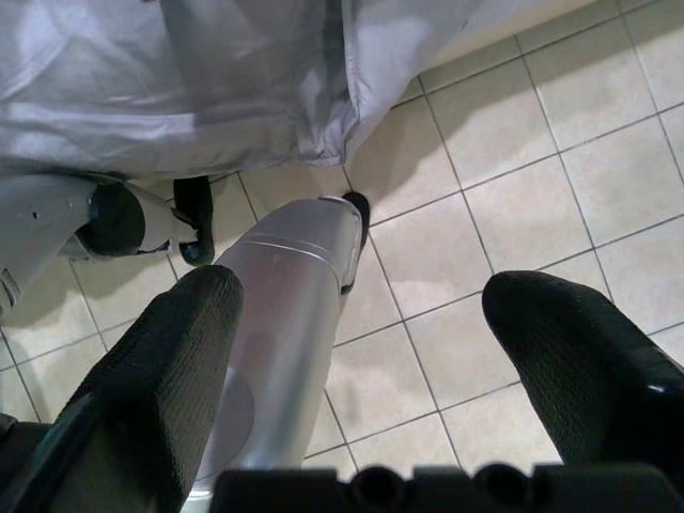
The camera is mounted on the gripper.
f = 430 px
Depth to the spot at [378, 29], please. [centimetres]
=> 36 centimetres
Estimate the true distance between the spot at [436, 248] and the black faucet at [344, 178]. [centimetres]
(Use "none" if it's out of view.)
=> none
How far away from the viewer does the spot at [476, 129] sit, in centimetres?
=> 71 centimetres
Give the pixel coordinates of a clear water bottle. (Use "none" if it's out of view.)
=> none
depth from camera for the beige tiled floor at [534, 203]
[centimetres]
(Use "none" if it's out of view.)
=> 72 centimetres
